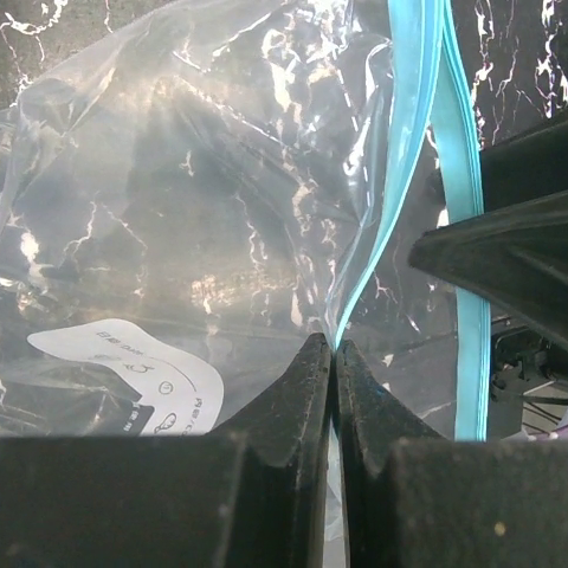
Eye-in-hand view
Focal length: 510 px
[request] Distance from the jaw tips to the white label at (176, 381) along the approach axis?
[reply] 3.4 inches
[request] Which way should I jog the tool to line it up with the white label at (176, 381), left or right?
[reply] left
